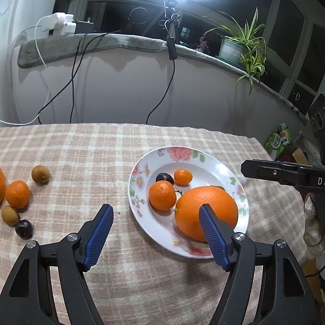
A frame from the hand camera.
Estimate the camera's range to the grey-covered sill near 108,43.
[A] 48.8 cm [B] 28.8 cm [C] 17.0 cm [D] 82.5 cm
[B]
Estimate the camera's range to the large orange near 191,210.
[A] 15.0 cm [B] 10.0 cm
[A]
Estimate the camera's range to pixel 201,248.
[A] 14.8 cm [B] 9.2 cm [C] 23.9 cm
[A]
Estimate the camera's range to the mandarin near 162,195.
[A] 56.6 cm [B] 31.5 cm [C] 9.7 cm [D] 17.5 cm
[D]
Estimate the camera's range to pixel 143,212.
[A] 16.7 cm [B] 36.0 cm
[A]
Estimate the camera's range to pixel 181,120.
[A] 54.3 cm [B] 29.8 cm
[A]
